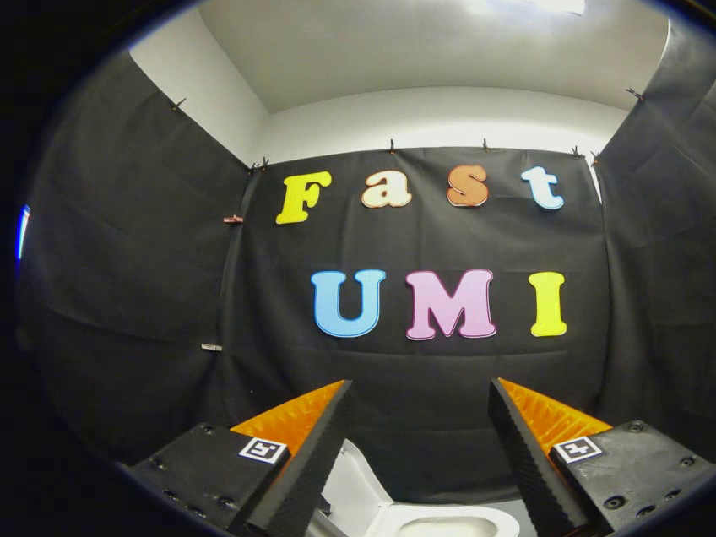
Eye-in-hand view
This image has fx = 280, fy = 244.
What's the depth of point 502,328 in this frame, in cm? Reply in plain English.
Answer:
Measured from the camera, point 502,328 is 88.3 centimeters away.
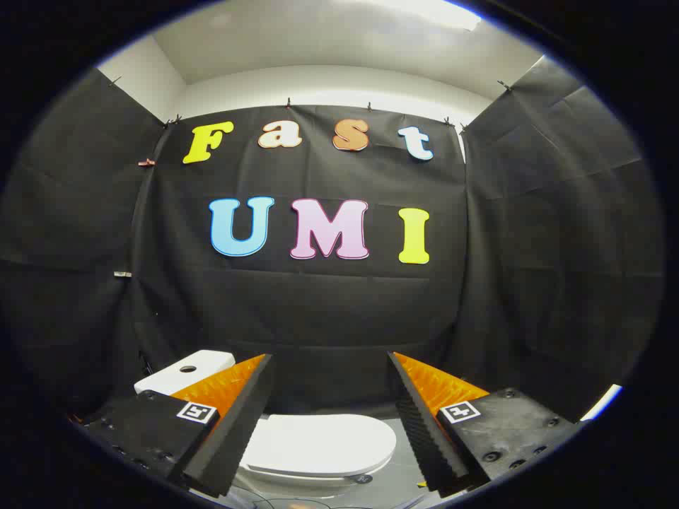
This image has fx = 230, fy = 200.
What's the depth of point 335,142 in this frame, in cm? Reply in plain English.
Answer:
Measured from the camera, point 335,142 is 115.2 centimeters away.
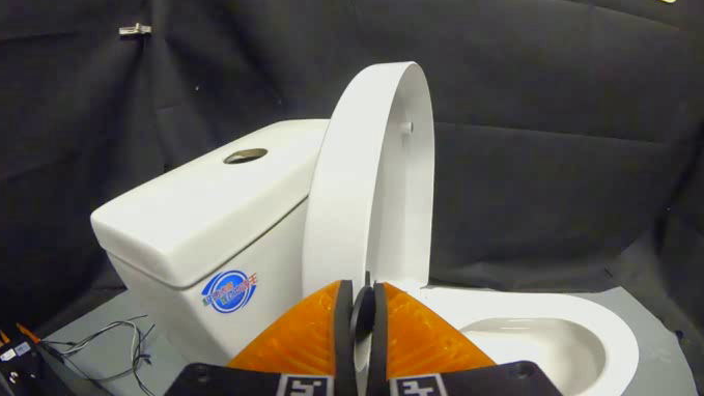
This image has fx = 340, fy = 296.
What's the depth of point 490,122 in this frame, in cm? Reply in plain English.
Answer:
Measured from the camera, point 490,122 is 68.8 centimeters away.
